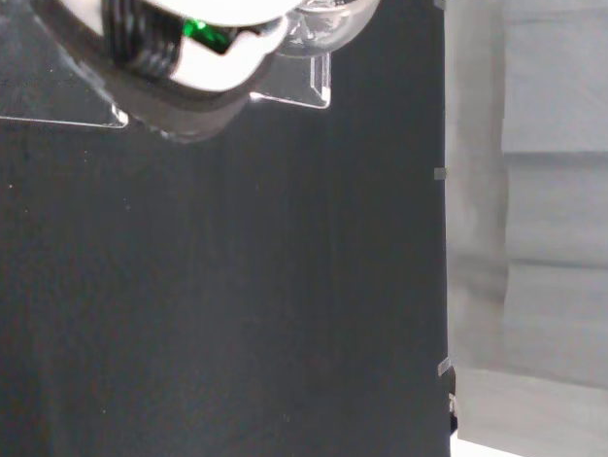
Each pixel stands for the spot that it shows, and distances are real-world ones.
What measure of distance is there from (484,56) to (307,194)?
25.39 inches

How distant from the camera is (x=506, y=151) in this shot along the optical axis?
1.079 metres

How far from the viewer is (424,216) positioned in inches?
32.61

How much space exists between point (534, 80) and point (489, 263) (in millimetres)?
336

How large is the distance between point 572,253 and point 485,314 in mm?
194

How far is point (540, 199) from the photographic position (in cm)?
106.1

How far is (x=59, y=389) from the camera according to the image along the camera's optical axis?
1.237ft

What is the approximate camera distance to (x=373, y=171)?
2.308 feet

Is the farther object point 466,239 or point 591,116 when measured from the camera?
point 466,239

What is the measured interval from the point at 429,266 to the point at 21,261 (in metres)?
0.603

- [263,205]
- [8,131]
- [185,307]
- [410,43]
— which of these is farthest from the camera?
[410,43]

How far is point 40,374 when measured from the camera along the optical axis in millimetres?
366

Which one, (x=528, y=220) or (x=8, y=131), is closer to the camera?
(x=8, y=131)

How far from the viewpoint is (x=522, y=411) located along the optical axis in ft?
3.898

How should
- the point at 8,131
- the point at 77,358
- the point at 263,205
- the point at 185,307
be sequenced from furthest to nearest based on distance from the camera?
the point at 263,205, the point at 185,307, the point at 77,358, the point at 8,131

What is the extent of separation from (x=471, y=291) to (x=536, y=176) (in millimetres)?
245

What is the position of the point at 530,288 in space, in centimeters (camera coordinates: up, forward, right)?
(-10.9, 108.6, 41.2)

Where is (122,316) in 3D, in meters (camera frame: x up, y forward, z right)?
(-0.061, 0.414, -0.126)

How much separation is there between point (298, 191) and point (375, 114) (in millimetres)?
179

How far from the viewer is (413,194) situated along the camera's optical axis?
0.796m

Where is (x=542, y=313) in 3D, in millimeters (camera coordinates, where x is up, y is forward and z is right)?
(-154, 1079, 430)

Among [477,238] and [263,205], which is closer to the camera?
[263,205]

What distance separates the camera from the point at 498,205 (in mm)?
1097
